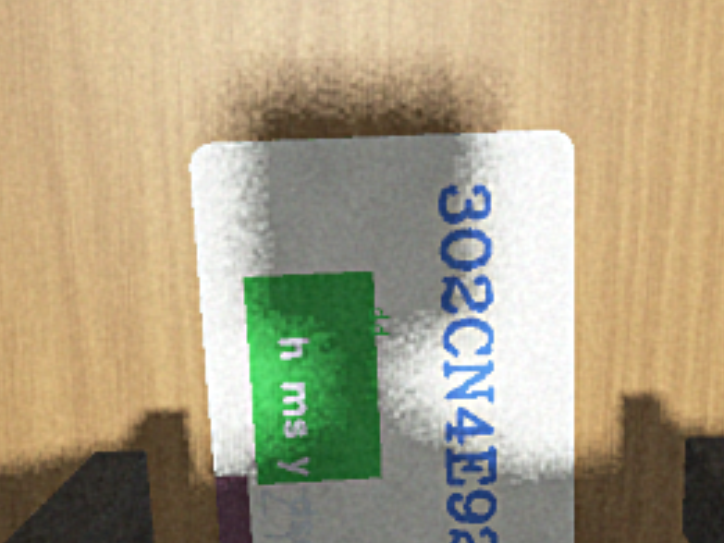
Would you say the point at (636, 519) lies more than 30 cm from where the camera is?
No
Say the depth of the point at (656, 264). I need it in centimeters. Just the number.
15
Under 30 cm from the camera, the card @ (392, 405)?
Yes
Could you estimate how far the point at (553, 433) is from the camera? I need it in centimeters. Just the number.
15
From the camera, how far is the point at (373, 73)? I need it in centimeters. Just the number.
14
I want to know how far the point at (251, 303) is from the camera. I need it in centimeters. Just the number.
15
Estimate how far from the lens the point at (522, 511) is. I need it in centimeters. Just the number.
16
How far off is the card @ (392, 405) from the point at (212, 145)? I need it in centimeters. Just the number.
5
